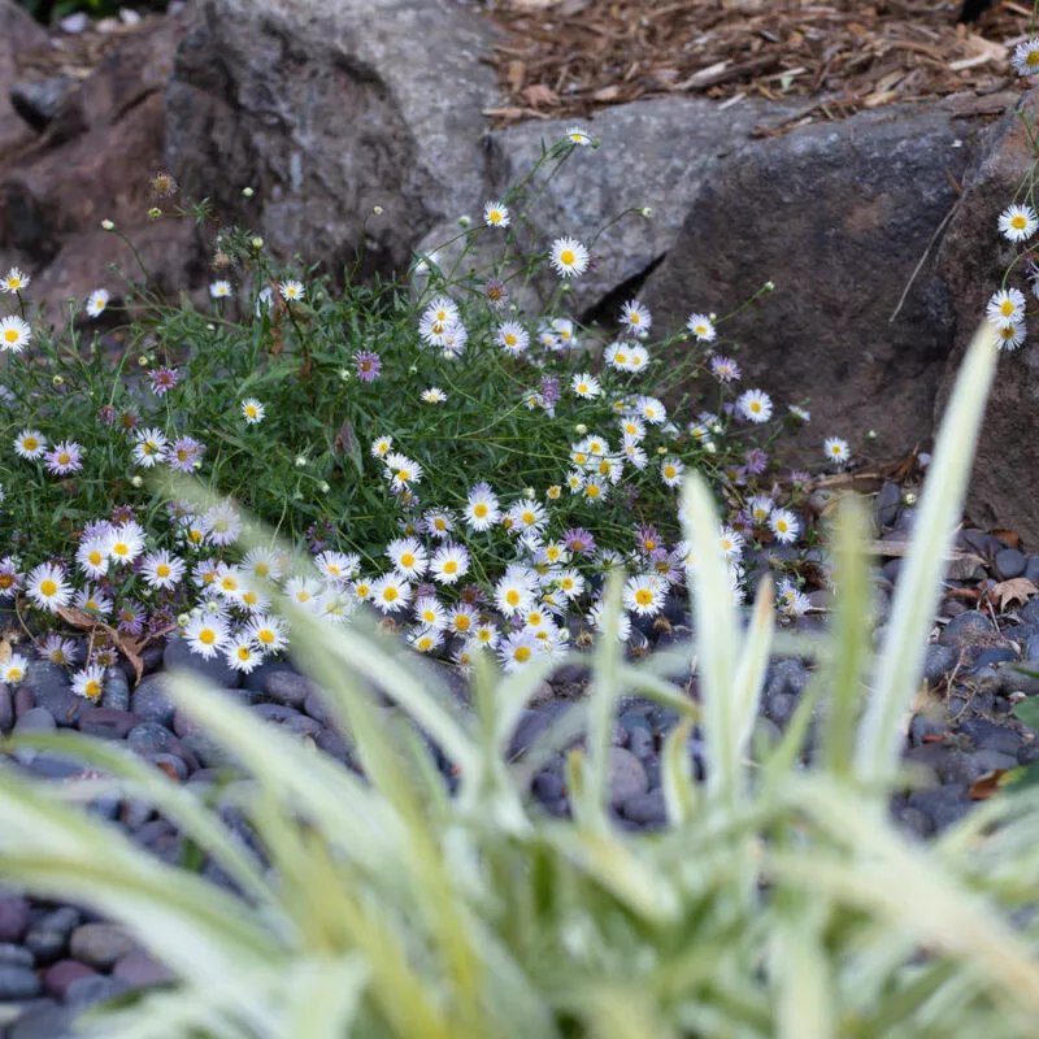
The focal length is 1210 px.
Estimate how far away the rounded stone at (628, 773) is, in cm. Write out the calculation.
Endpoints: (622, 747), (617, 807)
Physical size ≈ 8.4 cm
Size in pixels = sqrt((622 - 617)^2 + (807 - 747)^2) = 60 px
Depth = focal length * physical size / size in pixels = 1210 * 8.4 / 60 = 169.4 cm
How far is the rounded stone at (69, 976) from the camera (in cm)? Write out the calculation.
Endpoints: (48, 992), (89, 966)
Physical size ≈ 5.1 cm
Size in pixels = sqrt((89 - 48)^2 + (992 - 966)^2) = 49 px
Depth = focal length * physical size / size in pixels = 1210 * 5.1 / 49 = 125.9 cm
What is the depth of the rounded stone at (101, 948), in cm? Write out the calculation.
Endpoints: (68, 945), (134, 945)
Physical size ≈ 7.0 cm
Size in pixels = 134 - 68 = 66 px
Depth = focal length * physical size / size in pixels = 1210 * 7.0 / 66 = 128.3 cm
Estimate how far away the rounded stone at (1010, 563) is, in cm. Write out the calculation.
Endpoints: (993, 562), (1027, 562)
Physical size ≈ 6.8 cm
Size in pixels = 1027 - 993 = 34 px
Depth = focal length * physical size / size in pixels = 1210 * 6.8 / 34 = 242.0 cm
